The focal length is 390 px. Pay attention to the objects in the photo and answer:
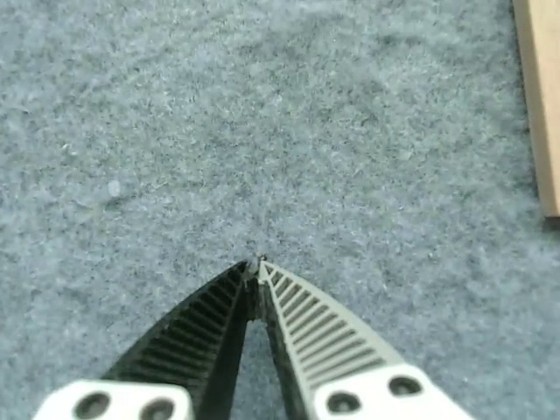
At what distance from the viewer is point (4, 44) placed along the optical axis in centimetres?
14.8

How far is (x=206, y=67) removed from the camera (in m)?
0.139

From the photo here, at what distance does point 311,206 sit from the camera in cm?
13.3

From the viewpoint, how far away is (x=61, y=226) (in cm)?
14.2

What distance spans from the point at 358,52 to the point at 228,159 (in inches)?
2.24

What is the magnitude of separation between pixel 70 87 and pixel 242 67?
0.064 metres

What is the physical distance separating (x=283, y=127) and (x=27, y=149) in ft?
0.309

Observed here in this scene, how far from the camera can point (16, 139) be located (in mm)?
146

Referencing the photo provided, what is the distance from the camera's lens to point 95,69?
0.471ft

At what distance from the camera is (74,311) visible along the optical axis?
14.0 cm

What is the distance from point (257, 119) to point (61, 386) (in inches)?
4.58

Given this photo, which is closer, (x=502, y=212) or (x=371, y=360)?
(x=371, y=360)

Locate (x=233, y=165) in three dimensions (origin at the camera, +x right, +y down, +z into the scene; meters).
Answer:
(-0.016, -0.015, 0.137)

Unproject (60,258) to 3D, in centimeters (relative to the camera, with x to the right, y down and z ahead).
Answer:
(-7.8, 1.7, 14.2)

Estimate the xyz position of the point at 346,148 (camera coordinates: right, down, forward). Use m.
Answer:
(0.022, -0.021, 0.133)

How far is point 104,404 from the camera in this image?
72 mm

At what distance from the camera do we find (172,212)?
13.8cm

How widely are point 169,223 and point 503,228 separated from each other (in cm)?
11.1

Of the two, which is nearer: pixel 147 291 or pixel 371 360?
pixel 371 360

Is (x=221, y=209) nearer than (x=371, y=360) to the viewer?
No

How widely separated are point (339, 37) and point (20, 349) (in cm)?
15.7
